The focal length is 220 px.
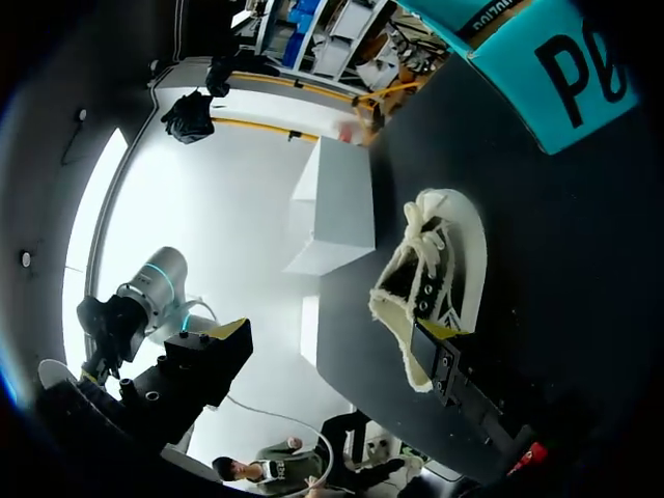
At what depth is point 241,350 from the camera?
0.094 metres

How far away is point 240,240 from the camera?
5.068ft

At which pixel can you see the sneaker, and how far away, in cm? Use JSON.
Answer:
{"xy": [436, 270], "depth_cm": 21.2}

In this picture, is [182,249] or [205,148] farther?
[205,148]

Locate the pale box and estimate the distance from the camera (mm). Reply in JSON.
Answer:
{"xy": [332, 208], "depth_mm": 457}

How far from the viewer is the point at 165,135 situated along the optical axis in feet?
4.660

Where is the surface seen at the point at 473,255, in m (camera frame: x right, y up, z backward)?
(0.155, -0.010, -0.207)

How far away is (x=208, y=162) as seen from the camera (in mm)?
1536

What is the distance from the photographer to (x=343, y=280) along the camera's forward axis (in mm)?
604

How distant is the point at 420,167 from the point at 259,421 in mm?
1964

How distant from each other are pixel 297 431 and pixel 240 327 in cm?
203.5

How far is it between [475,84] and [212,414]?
2.152 meters

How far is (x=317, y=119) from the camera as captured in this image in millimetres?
2014

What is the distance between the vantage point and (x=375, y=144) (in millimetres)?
533

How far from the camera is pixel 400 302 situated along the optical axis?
7.78 inches

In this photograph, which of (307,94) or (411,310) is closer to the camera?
(411,310)

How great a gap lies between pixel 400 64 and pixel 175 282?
231.4cm

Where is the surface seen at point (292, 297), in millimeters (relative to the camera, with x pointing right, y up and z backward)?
(-311, -383, -1606)

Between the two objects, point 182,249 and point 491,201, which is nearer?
point 491,201
